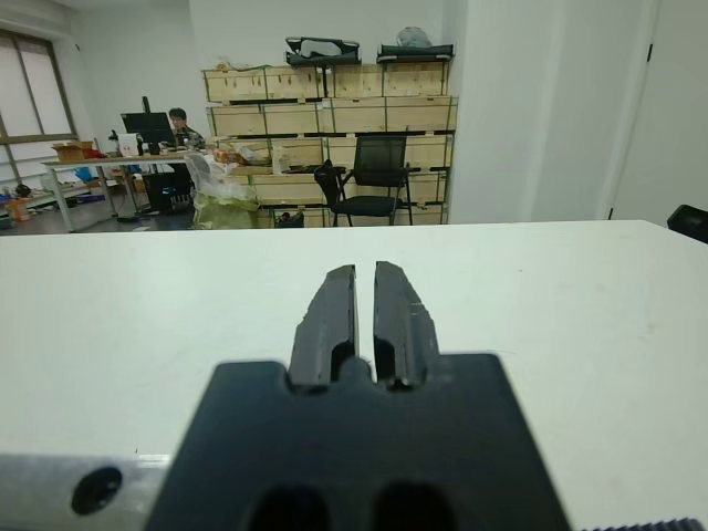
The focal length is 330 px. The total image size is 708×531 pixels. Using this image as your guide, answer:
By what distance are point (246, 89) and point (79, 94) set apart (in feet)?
10.72

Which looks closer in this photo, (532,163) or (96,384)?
(96,384)

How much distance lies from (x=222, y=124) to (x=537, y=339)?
11.057 feet

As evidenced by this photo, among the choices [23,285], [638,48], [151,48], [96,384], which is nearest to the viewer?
[96,384]

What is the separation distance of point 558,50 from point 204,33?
321.7cm

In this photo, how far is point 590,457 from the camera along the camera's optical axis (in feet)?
0.60

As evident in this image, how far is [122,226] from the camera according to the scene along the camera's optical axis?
3.29 metres

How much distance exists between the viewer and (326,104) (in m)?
2.70

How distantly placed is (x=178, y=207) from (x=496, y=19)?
353.9cm

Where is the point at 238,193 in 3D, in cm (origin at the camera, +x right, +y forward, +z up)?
(-98.5, 254.5, 70.6)

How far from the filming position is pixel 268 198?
275.6 centimetres

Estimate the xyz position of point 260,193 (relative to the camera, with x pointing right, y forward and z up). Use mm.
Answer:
(-877, 2745, 761)

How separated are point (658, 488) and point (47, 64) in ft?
21.87

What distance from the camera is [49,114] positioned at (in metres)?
4.24

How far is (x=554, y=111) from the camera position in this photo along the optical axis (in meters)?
2.27

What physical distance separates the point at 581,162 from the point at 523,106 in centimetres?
57.5

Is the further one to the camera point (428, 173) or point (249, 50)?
point (249, 50)

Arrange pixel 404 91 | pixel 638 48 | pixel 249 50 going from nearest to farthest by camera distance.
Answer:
pixel 638 48 → pixel 404 91 → pixel 249 50

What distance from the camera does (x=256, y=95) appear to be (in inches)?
109.90

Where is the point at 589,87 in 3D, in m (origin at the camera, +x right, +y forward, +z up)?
(1.489, 2.156, 1.306)

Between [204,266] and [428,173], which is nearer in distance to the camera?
[204,266]

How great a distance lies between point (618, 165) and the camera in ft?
7.25

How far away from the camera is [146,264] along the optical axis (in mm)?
469
